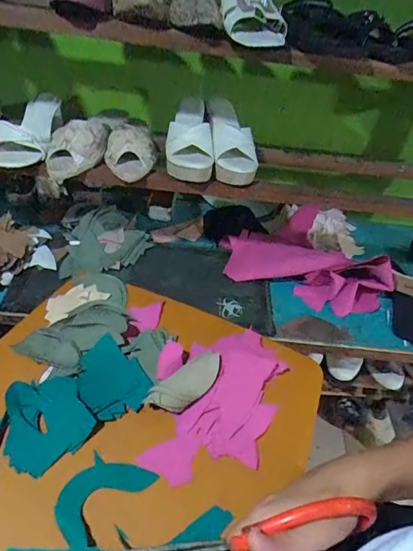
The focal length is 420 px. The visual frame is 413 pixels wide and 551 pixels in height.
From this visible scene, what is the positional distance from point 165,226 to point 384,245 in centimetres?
60.1

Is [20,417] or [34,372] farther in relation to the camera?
[34,372]

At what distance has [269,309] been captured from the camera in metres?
0.94

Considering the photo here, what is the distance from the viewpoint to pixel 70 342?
2.102 ft

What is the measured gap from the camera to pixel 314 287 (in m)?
0.97

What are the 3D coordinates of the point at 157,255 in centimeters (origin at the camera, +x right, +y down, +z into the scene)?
(-11.8, -4.7, 99.7)

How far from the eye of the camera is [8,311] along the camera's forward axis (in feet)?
2.79

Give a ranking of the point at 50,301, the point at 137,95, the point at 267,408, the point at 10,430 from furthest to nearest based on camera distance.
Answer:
the point at 137,95
the point at 50,301
the point at 267,408
the point at 10,430

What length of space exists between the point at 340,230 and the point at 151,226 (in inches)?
19.83

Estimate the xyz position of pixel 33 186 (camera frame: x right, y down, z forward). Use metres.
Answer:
(-0.445, -0.230, 1.077)

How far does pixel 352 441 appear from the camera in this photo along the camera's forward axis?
4.652ft

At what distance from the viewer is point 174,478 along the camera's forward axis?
52.0 centimetres

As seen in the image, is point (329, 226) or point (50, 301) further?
point (329, 226)

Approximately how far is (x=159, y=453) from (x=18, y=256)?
572 millimetres

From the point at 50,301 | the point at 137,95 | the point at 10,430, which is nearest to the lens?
the point at 10,430

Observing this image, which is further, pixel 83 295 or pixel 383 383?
pixel 383 383

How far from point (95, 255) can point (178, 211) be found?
0.968 feet

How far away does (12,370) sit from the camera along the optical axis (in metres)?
0.61

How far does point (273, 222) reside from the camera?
3.674 ft

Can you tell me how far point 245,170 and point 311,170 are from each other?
288 millimetres

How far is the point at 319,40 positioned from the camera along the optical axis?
723 millimetres

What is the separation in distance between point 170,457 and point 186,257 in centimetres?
52.1

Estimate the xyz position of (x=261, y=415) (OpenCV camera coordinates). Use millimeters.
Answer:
(77, 197, 590)
